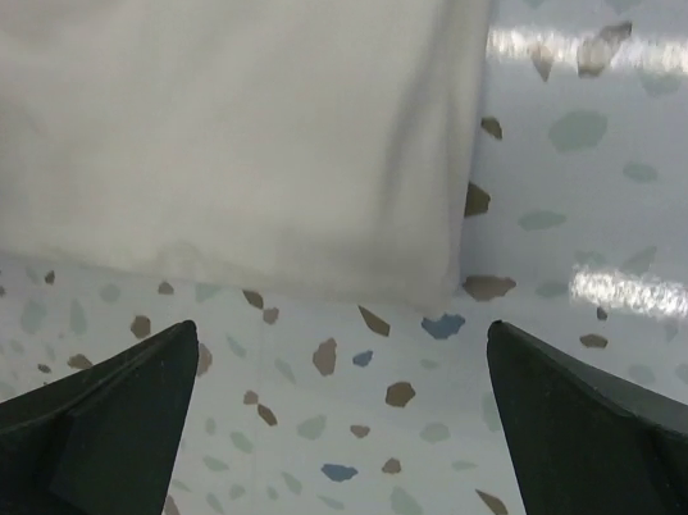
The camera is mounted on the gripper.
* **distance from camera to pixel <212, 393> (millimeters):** 272
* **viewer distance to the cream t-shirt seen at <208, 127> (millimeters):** 230
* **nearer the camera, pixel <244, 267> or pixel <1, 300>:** pixel <244, 267>
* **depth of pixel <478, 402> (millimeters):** 225
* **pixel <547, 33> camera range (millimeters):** 179
